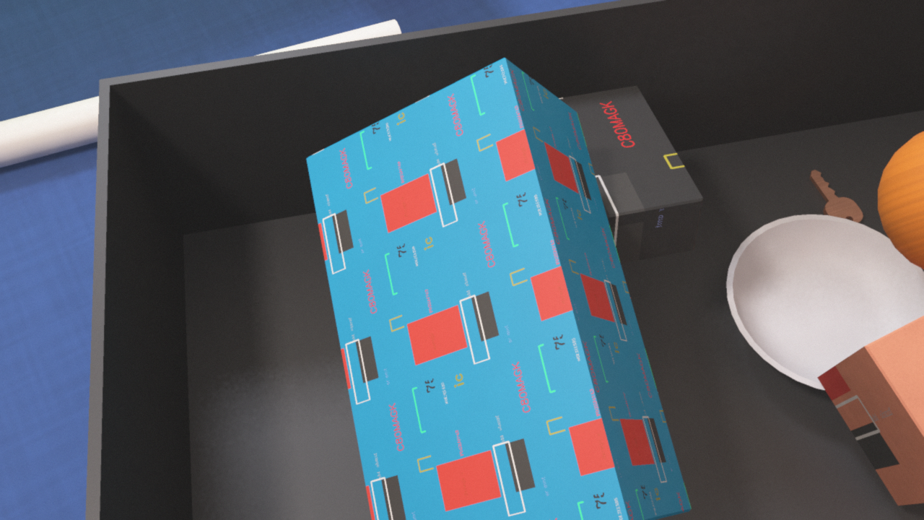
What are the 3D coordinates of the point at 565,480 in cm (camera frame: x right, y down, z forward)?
(3.2, 6.9, 28.4)

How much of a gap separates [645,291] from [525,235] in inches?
7.35

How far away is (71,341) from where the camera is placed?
46.9cm

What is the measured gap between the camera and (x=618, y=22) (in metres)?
0.431

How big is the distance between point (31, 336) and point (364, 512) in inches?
7.97

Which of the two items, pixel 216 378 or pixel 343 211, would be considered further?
pixel 216 378

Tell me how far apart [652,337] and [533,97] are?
0.575 feet

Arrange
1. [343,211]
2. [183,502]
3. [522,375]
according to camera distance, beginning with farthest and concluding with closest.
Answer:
[183,502] > [343,211] > [522,375]

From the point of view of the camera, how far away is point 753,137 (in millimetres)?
528

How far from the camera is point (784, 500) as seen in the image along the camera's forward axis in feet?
1.355

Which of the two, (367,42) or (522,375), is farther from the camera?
(367,42)

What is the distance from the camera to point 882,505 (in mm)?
411

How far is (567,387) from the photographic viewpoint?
11.36 inches

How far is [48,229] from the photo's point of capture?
1.666 feet

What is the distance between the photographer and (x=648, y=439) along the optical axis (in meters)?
0.312

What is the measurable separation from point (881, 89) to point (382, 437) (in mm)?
364

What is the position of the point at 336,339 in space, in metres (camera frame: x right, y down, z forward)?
(-0.064, 0.040, 0.463)
